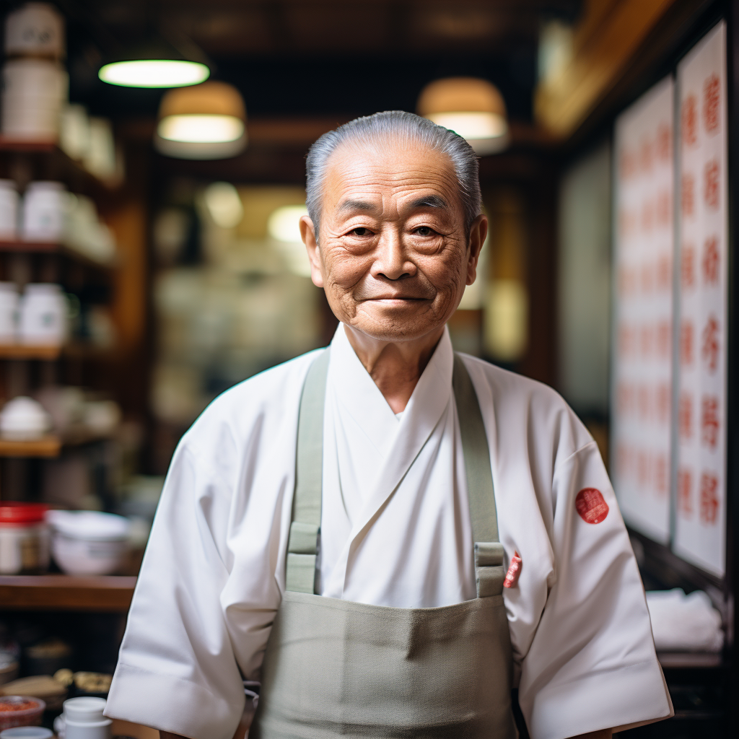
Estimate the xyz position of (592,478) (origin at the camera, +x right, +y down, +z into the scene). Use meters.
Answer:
(0.45, 0.22, 1.53)

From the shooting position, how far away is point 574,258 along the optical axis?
15.2ft

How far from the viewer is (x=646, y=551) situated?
9.87 ft

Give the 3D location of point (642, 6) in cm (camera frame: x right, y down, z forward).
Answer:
(101, -135, 281)

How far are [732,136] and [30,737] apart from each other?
2.38 metres

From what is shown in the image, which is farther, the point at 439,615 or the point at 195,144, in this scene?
the point at 195,144

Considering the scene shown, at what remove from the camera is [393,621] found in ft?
4.42

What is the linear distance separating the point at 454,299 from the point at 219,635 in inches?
30.3

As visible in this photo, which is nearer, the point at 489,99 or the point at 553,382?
the point at 489,99

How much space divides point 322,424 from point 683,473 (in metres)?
1.65

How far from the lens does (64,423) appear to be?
11.0 ft

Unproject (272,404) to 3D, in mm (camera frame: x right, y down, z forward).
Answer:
(-198, 71, 1541)

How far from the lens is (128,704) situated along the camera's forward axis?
1401 millimetres

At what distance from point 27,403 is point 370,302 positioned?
2.19 meters

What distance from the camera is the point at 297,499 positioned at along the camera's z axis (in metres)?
1.45

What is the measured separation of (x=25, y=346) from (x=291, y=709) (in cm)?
219

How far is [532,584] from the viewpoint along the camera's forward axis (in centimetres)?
141

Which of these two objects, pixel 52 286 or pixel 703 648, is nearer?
pixel 703 648

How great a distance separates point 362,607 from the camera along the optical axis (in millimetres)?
1358

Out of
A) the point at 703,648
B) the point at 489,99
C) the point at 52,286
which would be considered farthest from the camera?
the point at 489,99

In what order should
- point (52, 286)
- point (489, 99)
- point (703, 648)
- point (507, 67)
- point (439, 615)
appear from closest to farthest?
point (439, 615) < point (703, 648) < point (52, 286) < point (489, 99) < point (507, 67)

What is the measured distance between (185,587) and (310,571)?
0.81 feet

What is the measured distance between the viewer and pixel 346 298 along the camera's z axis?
1402 millimetres
